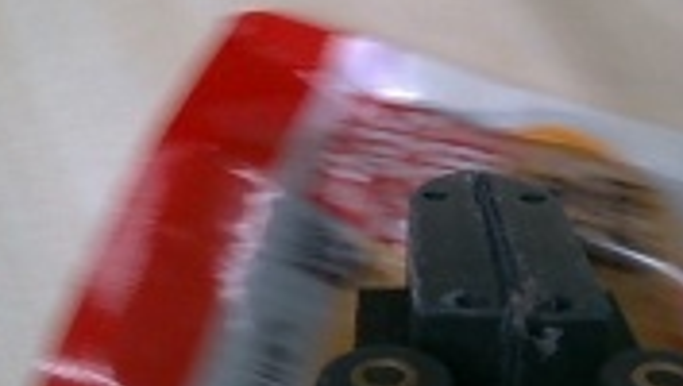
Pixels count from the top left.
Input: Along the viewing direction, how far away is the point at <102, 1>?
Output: 15.4 cm
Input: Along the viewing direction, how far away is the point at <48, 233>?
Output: 14.4 cm
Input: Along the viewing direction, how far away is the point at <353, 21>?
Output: 14.4 cm
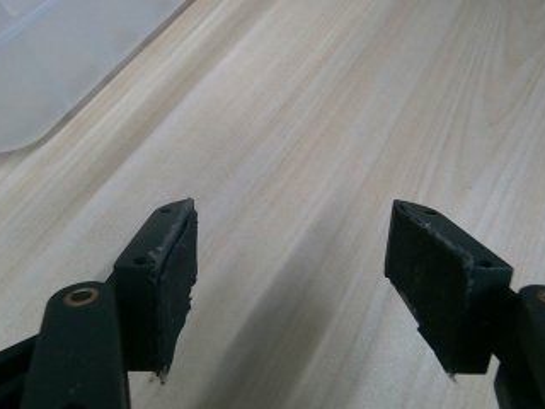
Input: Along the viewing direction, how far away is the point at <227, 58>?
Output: 16.8 cm
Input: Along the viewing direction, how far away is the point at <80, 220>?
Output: 13.0 cm
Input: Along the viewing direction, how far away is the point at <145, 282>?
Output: 6.5 cm
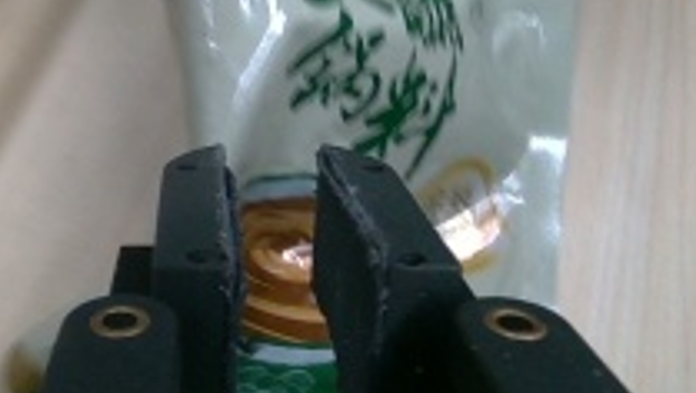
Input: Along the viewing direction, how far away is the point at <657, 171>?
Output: 22.1 cm
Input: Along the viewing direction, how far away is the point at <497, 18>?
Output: 17.5 cm
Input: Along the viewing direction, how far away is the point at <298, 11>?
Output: 15.1 cm
